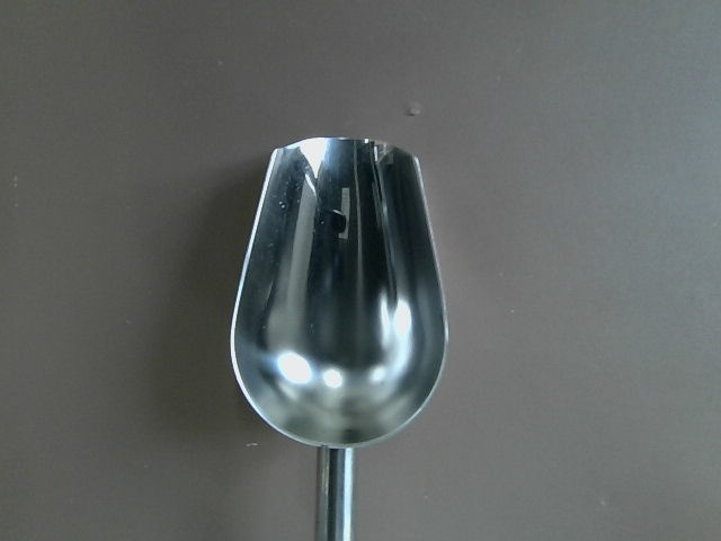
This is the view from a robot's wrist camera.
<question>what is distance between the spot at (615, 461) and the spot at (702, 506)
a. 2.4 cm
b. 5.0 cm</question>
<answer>b.</answer>
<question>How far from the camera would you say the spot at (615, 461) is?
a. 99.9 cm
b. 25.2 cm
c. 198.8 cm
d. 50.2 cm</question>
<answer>b.</answer>
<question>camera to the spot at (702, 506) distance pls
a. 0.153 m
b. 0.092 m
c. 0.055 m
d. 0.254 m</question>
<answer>d.</answer>
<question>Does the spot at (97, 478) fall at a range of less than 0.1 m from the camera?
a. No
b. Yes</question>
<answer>a.</answer>
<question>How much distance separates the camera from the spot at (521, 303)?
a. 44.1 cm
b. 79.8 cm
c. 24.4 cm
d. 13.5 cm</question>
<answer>c.</answer>
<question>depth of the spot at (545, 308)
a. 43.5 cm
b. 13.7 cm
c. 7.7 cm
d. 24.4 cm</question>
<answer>d.</answer>
